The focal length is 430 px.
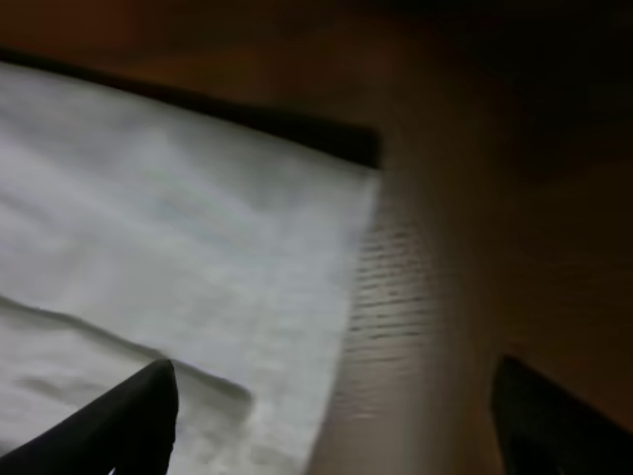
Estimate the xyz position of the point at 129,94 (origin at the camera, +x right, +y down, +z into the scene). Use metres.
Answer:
(-0.056, -0.043, 0.131)

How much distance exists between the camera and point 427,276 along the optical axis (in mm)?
147

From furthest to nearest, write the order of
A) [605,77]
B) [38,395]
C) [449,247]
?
[38,395]
[449,247]
[605,77]

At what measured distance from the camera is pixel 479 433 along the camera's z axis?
181 mm

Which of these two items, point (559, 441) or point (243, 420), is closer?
point (559, 441)

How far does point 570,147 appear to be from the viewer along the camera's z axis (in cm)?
12.1

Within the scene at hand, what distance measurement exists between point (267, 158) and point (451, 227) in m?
0.063

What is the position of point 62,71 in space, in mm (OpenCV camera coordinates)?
(-76, -50, 130)

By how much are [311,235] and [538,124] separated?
0.252 feet

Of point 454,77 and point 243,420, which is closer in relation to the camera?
point 454,77

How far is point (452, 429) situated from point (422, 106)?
0.451ft

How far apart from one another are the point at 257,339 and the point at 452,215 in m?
0.089

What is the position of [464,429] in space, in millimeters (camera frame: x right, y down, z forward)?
(64, 82, 181)

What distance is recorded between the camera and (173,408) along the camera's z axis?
0.313 ft

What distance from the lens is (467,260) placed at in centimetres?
14.2

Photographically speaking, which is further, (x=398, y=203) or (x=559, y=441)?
(x=398, y=203)

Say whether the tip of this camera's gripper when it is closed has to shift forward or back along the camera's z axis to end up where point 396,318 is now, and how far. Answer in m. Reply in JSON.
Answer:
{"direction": "forward", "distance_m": 0.063}

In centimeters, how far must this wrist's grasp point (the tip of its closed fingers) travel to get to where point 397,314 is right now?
6.8

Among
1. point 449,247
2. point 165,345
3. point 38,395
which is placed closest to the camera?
point 449,247

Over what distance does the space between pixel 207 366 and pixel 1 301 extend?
0.288 feet

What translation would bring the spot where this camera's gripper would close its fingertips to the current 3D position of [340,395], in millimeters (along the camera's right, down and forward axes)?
(7, 32, 85)

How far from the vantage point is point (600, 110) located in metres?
0.115

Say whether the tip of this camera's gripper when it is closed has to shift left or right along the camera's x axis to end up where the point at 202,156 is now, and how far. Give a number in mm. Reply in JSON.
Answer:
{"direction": "left", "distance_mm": 39}

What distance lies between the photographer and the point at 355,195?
137 millimetres

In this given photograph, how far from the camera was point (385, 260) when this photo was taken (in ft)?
0.481

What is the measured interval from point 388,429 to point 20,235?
167mm

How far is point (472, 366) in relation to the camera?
164 mm
